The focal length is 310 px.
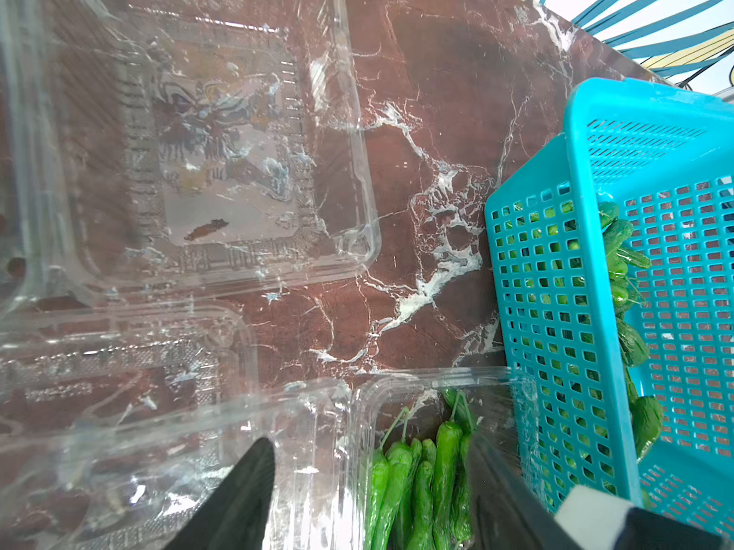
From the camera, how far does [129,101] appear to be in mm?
173

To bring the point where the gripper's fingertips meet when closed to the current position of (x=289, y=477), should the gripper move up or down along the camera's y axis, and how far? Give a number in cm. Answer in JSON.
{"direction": "down", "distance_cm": 6.8}

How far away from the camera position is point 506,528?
0.069 meters

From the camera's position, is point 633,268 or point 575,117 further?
point 633,268

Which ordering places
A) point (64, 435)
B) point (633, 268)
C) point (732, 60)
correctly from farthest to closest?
1. point (732, 60)
2. point (633, 268)
3. point (64, 435)

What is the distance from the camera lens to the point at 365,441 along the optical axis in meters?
0.215

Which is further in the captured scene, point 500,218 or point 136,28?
point 500,218

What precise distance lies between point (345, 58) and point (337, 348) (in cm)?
19.9

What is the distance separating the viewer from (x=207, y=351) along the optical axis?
0.180 m

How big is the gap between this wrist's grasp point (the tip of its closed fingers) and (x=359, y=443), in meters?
0.132

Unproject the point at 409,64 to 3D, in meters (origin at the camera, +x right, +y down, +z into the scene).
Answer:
(0.036, -0.162, 0.253)

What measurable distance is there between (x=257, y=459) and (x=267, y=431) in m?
0.119

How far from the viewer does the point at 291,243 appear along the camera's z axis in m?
0.204

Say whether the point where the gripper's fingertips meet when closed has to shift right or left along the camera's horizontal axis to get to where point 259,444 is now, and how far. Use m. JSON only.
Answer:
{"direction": "left", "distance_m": 0.031}

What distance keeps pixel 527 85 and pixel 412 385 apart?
30.0 centimetres

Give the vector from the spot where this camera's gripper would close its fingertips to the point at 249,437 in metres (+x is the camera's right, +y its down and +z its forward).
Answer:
(-0.071, 0.042, 0.090)

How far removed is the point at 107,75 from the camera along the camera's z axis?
0.170 metres

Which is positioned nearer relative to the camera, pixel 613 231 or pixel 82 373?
pixel 82 373

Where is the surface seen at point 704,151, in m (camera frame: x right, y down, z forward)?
(0.310, -0.107, 0.280)

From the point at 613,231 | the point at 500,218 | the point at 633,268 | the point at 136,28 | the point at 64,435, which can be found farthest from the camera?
the point at 633,268

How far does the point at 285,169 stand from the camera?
0.206 m

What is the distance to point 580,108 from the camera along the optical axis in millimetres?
166

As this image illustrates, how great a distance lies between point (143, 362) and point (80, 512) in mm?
70

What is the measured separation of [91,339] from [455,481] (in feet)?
0.781

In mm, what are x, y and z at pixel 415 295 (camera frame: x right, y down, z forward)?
(38, 15, 240)

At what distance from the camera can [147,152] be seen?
0.574 ft

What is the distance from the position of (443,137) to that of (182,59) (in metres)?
0.193
